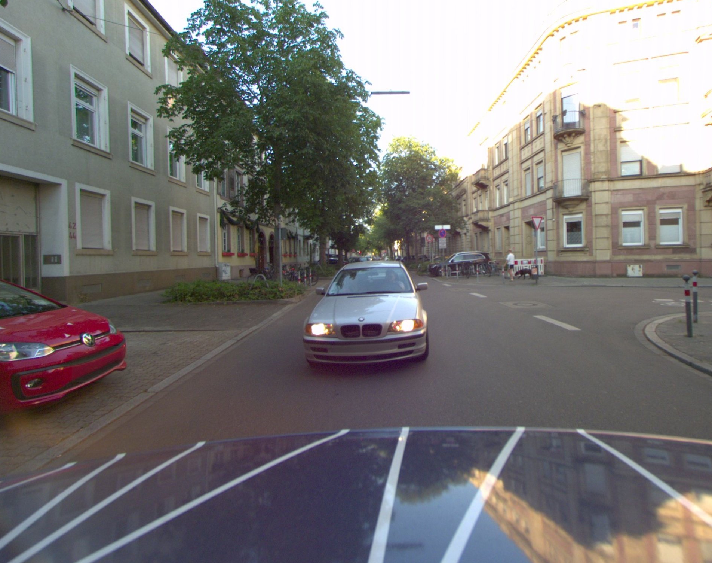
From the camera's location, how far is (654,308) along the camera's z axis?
8546 millimetres

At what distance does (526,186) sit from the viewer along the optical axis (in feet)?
70.0

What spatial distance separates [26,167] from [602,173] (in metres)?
22.2

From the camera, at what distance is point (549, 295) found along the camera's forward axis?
11.7 metres

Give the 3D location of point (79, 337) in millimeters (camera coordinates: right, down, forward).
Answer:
(-3100, 617, 4511)

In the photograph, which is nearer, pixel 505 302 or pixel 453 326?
pixel 453 326

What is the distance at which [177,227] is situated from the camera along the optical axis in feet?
59.3

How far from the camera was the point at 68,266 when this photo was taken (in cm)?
1196

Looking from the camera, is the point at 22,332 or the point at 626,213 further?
the point at 626,213

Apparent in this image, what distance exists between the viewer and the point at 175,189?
1757 cm

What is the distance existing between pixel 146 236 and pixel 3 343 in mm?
13167

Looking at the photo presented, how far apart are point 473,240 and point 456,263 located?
12.1 meters

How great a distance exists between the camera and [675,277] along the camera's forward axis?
47.7 ft

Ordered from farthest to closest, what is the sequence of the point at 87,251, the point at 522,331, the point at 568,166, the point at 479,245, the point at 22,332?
the point at 479,245, the point at 568,166, the point at 87,251, the point at 522,331, the point at 22,332

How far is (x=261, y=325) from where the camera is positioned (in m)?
9.26

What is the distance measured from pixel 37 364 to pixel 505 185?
89.3ft

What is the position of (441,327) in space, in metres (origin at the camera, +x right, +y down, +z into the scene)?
(1.93, 1.01, 7.34)

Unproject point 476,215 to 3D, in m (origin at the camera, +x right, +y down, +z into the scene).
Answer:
(10.96, -5.83, 28.80)

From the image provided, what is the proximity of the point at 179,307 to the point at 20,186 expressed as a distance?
5297 millimetres

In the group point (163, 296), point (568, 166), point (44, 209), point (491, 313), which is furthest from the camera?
point (568, 166)

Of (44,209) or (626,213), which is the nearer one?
(44,209)

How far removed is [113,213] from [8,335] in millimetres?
11256

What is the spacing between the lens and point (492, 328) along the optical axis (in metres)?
7.06
